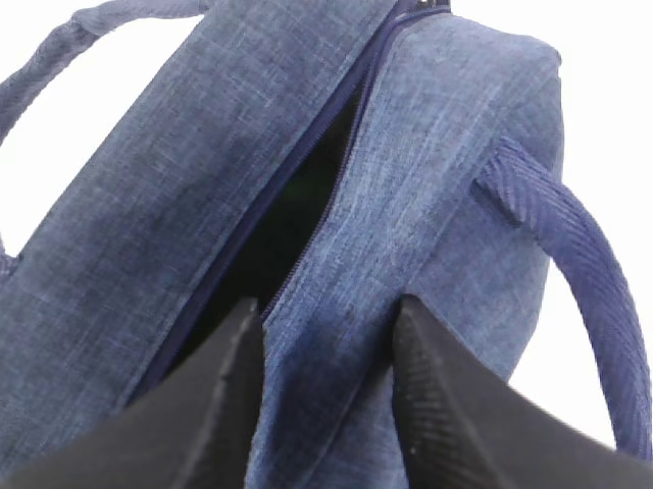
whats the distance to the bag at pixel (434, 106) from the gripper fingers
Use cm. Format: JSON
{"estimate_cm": 6.0}
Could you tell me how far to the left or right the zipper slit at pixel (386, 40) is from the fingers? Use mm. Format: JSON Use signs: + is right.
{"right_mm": 17}
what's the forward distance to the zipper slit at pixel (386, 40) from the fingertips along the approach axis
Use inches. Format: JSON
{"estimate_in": 1.6}
